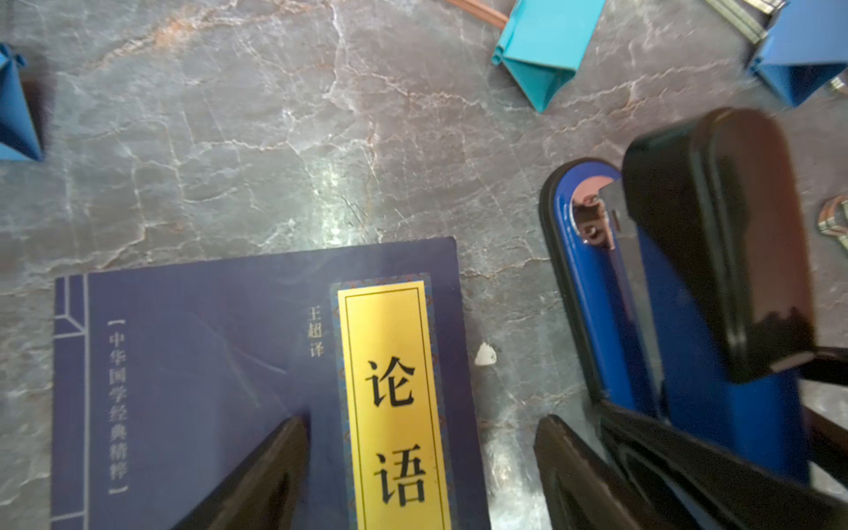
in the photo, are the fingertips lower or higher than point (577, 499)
The fingertips are higher in the photo.
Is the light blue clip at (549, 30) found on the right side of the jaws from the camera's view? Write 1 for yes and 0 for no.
1
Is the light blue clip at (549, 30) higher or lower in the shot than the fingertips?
The light blue clip at (549, 30) is higher in the shot.
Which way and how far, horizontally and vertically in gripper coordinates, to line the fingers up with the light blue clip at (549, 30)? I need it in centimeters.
Aligning the claw with the light blue clip at (549, 30) in the end effector's frame takes 4.9 centimeters right and 11.1 centimeters up.
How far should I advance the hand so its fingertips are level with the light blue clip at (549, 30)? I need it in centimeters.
Along where the gripper points, the separation between its tips and the light blue clip at (549, 30) is 7.6 centimeters.
